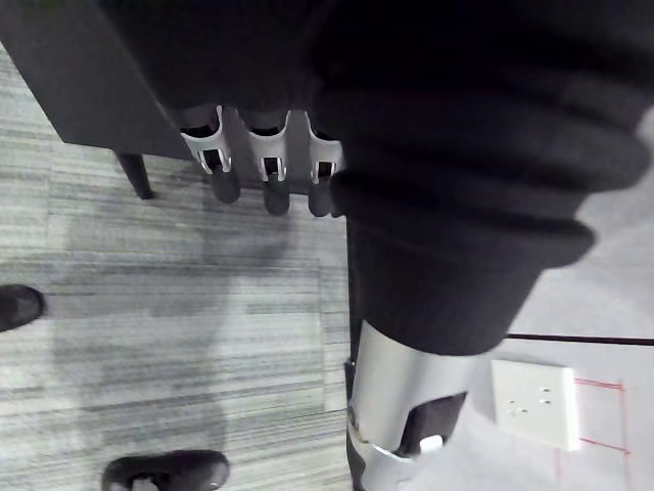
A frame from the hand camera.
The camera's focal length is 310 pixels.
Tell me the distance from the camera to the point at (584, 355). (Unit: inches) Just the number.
12.7
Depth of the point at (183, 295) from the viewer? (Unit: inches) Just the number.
22.4
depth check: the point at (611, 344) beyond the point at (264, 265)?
no
